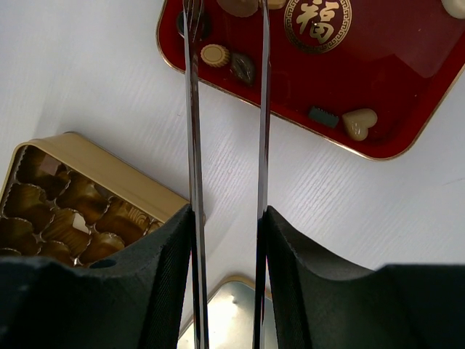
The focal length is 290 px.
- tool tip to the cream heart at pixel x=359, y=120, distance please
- 161 mm
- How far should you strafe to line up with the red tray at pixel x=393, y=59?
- 137 mm to the right
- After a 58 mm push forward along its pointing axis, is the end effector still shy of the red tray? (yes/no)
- yes
